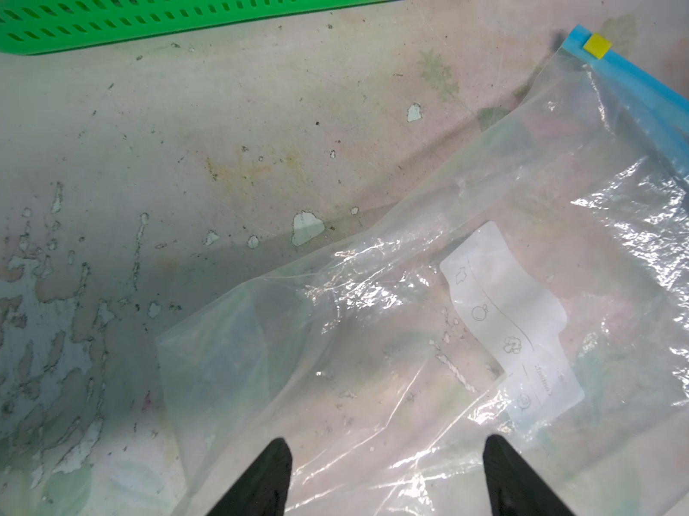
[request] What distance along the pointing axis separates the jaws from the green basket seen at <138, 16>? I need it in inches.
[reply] 5.2 inches
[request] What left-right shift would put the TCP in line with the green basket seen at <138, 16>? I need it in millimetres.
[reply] 131 millimetres to the left
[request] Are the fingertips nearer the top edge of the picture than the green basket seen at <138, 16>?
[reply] no
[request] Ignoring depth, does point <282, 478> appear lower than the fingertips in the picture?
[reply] yes
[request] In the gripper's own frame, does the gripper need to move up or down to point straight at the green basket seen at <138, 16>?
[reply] up
